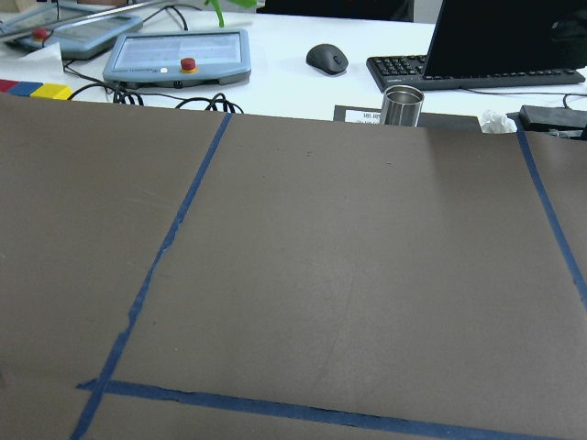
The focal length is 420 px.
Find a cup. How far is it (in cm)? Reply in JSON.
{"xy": [402, 100], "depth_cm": 61.6}
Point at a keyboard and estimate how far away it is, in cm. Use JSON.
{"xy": [390, 71], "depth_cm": 88.1}
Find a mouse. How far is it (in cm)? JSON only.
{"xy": [325, 57], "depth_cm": 90.7}
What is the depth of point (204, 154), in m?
0.528
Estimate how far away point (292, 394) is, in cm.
31.8
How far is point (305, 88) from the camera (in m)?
0.859
